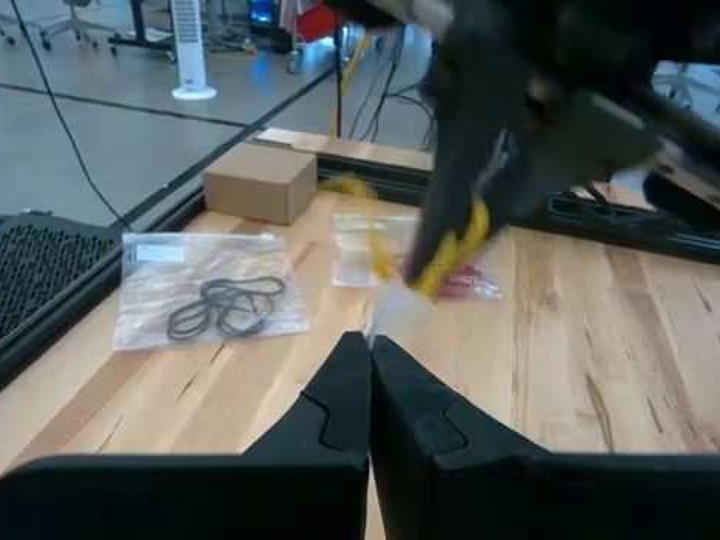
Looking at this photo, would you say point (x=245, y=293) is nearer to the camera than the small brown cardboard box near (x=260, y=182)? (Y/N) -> Y.
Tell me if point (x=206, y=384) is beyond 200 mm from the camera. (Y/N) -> Y.
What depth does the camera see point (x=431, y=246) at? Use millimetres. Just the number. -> 164
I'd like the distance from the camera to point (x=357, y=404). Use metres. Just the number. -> 0.071
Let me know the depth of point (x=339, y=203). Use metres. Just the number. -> 0.610
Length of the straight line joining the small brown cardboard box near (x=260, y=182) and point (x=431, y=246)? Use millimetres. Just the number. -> 409
